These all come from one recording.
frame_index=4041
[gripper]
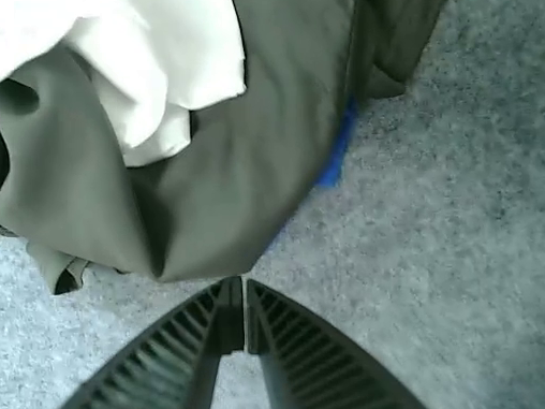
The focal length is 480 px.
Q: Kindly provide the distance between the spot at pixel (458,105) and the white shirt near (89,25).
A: 167 mm
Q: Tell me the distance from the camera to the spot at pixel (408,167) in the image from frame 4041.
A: 241 mm
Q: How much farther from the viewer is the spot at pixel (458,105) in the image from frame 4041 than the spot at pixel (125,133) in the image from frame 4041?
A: 35 mm
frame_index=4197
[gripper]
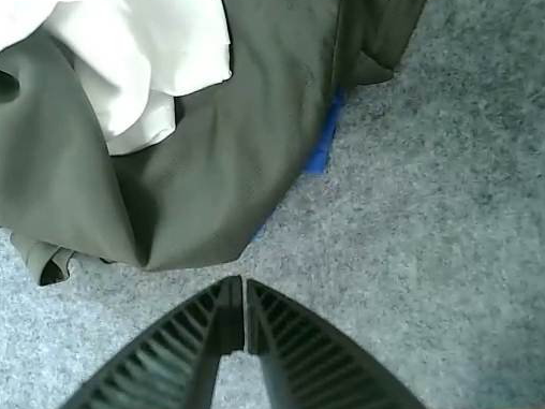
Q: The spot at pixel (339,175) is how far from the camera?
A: 247 mm
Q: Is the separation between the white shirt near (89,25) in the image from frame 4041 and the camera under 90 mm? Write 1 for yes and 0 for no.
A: 0
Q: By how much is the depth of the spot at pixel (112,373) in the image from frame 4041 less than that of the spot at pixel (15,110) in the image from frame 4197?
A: 90 mm
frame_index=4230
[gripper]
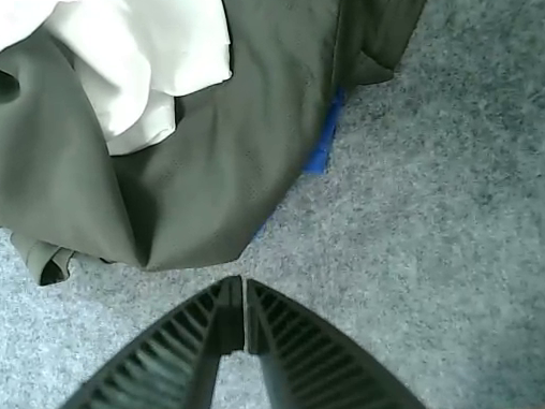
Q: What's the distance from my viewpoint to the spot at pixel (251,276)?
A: 263 mm
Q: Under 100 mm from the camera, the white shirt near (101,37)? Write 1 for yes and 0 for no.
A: 0
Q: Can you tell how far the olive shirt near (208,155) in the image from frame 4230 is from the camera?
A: 197 mm
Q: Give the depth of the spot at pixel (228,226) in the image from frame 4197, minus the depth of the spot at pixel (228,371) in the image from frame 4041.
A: -80 mm
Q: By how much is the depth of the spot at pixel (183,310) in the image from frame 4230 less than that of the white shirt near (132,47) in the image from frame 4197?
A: 54 mm
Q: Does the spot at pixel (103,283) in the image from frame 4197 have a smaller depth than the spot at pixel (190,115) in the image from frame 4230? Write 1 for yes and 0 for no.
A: 0
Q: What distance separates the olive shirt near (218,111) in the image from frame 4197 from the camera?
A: 199 mm
